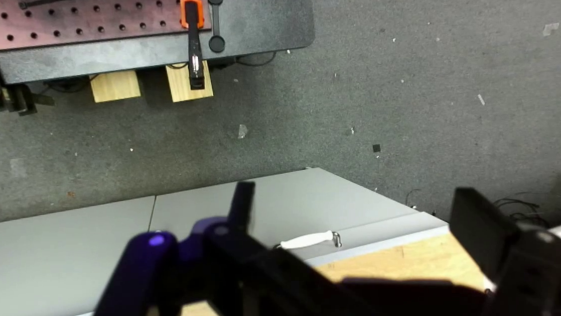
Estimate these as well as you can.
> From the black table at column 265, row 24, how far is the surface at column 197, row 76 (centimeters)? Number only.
12
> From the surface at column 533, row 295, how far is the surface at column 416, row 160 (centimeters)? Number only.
156
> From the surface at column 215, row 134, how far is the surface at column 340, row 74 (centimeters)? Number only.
52
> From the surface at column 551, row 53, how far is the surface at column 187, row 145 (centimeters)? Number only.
164
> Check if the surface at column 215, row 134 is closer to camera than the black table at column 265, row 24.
No.
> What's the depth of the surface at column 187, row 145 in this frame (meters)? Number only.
1.29
